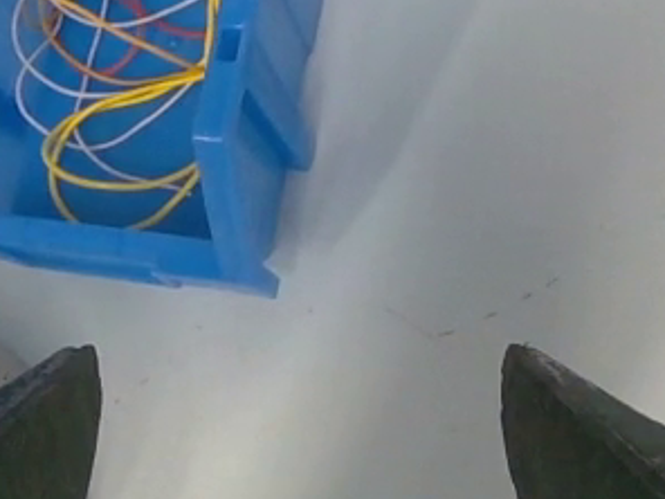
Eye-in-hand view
Q: I need to know which is nearer the camera, the spot at pixel (68, 497) or the spot at pixel (117, 46).
[1] the spot at pixel (68, 497)
[2] the spot at pixel (117, 46)
A: [1] the spot at pixel (68, 497)
Q: I need to know which is nearer the camera, the spot at pixel (636, 273) or the spot at pixel (531, 448).
[1] the spot at pixel (531, 448)
[2] the spot at pixel (636, 273)
A: [1] the spot at pixel (531, 448)
Q: Checking: how far is the spot at pixel (625, 176) from my camera right now?
[1] 24 cm
[2] 35 cm
A: [2] 35 cm
Q: Let me know the depth of the spot at pixel (401, 228).
[1] 37 cm
[2] 118 cm
[3] 210 cm
[4] 66 cm
A: [1] 37 cm
Q: From this vantage point, how far off is the spot at pixel (630, 401)?
[1] 19 cm
[2] 11 cm
[3] 34 cm
[4] 58 cm
A: [3] 34 cm
